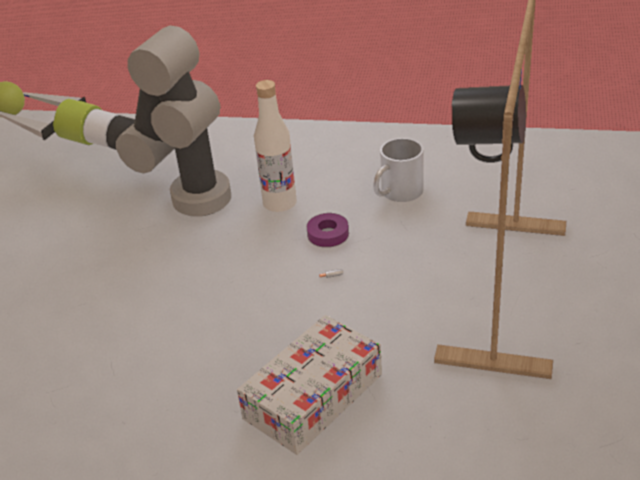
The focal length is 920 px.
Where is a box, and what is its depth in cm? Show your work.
Location: (310, 383)
Edge pixels: (259, 429), (359, 334)
Span in the image = √((359 - 259)² + (429 - 334)²) = 138 px
Real span ≈ 18.5 cm
Depth = focal length · real span / span in the image = 920 · 18.5 / 138 = 123.3 cm
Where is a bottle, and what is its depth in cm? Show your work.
Location: (273, 152)
Edge pixels: (255, 147), (290, 144)
Span in the image = √((290 - 255)² + (147 - 144)²) = 35 px
Real span ≈ 6.0 cm
Depth = focal length · real span / span in the image = 920 · 6.0 / 35 = 157.7 cm
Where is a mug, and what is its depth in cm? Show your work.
Location: (400, 173)
Edge pixels: (398, 138), (398, 201)
Span in the image = 201 - 138 = 63 px
Real span ≈ 11.0 cm
Depth = focal length · real span / span in the image = 920 · 11.0 / 63 = 160.6 cm
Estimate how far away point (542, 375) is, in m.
1.24
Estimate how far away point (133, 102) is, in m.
3.42
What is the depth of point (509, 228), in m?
1.50
